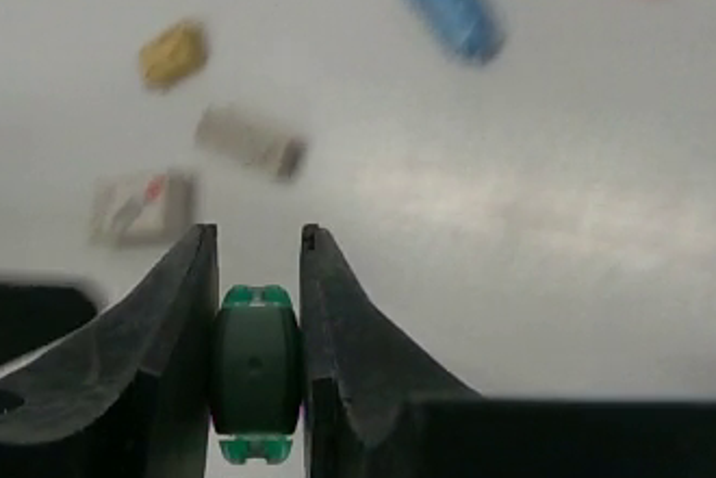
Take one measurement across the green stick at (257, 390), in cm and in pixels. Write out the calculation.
Physical span ≈ 2.7 cm
Endpoints: (257, 285), (257, 459)
Span in pixels = 459 - 285 = 174 px
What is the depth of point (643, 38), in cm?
29.6
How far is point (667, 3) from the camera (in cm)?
29.3
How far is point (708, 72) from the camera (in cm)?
28.1
